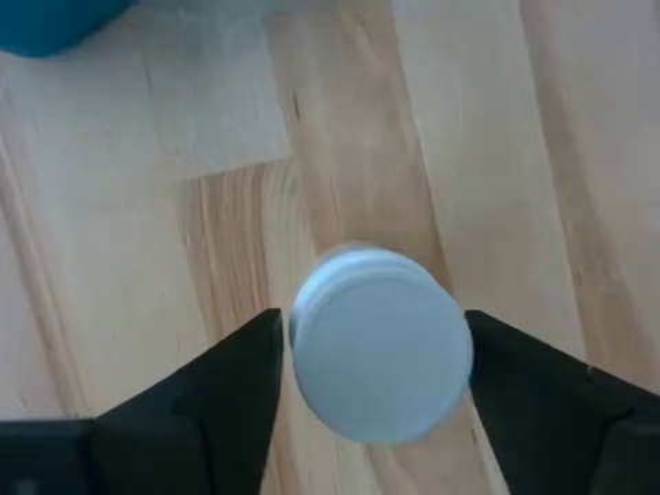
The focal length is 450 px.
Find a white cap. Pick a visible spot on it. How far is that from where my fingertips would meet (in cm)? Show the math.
Where the fingertips would meet: at (375, 329), depth ≈ 11.0 cm
White cap: at (380, 334), depth ≈ 8.7 cm
Forward = object depth - fingertip depth = 8.7 - 11.0 = -2.3 cm
Right of the fingertips ≈ -0.1 cm
Down from the fingertips ≈ -0.3 cm
Total distance = √(forward² + right² + down²) = √((-2.3)² + (-0.1)² + (-0.3)²) = 2.3 cm
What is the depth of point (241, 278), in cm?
15.5
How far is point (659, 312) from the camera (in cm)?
16.1
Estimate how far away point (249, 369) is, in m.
0.076
